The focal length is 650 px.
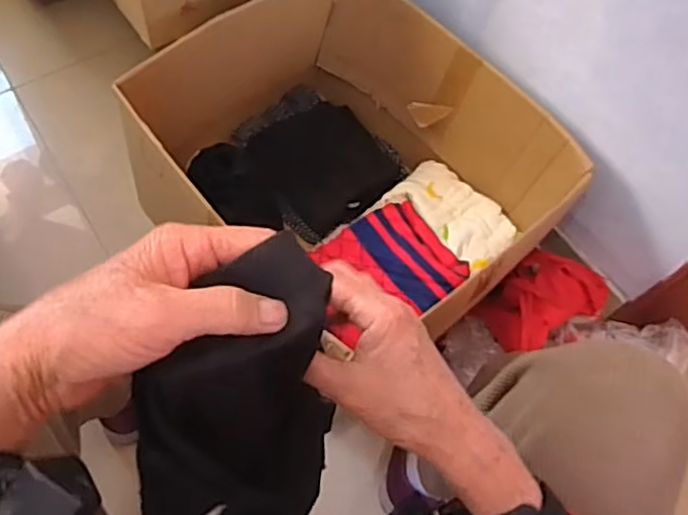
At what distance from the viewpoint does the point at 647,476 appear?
0.49 m

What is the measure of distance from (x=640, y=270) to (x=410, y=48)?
42.8 centimetres

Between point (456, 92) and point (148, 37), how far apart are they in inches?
17.82

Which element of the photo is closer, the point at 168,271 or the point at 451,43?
the point at 168,271

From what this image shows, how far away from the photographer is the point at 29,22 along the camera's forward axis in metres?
1.12

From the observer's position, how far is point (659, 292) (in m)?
0.90

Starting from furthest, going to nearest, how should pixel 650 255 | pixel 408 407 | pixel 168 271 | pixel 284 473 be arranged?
pixel 650 255 → pixel 284 473 → pixel 408 407 → pixel 168 271

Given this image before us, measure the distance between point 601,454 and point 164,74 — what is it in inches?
26.42

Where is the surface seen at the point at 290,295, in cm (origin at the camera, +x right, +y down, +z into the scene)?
(-2.5, 1.7, 29.0)

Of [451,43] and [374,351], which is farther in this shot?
[451,43]

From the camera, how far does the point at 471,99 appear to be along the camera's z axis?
928 millimetres

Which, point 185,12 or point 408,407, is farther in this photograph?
point 185,12

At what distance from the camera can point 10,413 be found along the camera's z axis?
25.7 cm

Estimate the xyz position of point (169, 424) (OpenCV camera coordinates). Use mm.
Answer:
(-85, 81, 310)

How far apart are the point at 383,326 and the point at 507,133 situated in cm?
62.4

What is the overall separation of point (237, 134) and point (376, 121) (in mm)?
234

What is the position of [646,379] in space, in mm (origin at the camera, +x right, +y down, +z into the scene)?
(215, 87, 509)

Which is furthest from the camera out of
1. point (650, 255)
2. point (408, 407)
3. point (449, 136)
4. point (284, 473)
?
point (449, 136)

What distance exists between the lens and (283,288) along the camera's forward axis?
11.43 inches

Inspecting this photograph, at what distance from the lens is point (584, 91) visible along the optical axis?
855 mm

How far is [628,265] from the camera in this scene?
92.1cm

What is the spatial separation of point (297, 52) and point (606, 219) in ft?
1.70

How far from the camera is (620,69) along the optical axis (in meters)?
0.80
